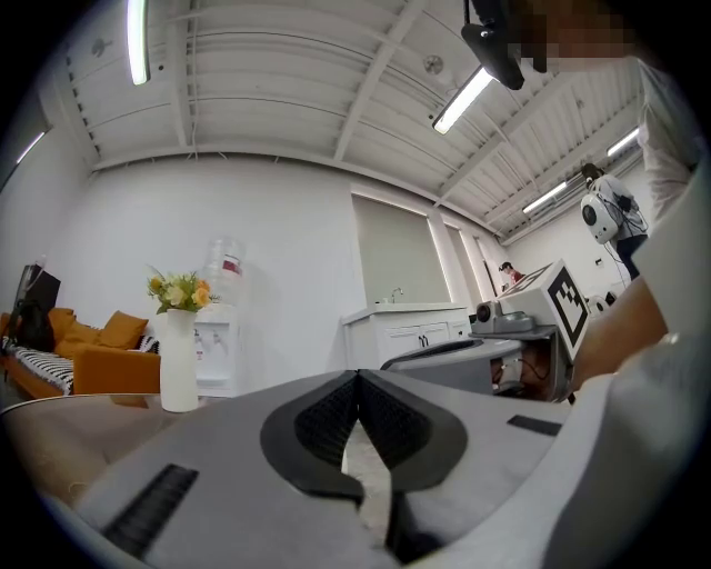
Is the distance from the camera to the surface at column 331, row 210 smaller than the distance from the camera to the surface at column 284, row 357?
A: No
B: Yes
A
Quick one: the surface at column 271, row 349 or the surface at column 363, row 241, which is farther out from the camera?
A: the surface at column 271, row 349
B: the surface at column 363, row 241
B
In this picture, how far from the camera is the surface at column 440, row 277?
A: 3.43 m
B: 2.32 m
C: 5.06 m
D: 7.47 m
B
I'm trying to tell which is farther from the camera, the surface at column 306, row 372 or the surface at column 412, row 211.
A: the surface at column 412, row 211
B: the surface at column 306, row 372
A
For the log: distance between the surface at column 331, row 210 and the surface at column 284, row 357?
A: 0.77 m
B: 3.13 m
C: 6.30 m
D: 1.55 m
D
